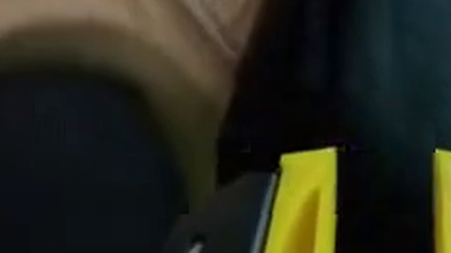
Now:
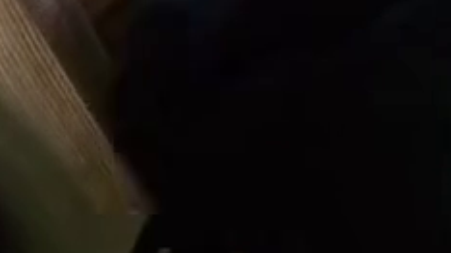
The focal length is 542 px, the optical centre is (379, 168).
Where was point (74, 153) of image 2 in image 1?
[213, 82]
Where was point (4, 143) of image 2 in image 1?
[170, 78]
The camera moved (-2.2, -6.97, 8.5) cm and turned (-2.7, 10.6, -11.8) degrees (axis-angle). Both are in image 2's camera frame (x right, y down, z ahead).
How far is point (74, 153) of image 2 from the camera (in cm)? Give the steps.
Match in image 1: (213, 82)
Lens distortion: too large to triangulate
Depth ≈ 15.1 cm
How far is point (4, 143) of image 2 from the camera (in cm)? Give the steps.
Match in image 1: (170, 78)
Lens distortion: too large to triangulate
Depth ≈ 13.4 cm
